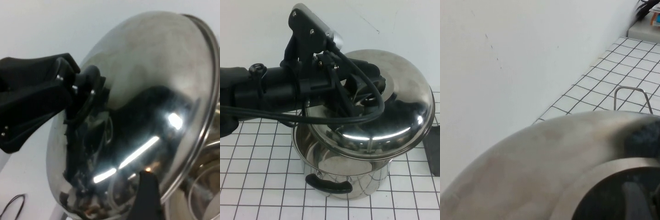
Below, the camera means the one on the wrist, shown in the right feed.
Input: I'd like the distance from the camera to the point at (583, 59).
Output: 87.6 cm.
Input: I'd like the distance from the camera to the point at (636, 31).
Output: 116.8 cm.
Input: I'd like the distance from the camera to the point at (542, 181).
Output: 16.7 cm.
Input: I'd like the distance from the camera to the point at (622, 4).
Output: 102.4 cm.
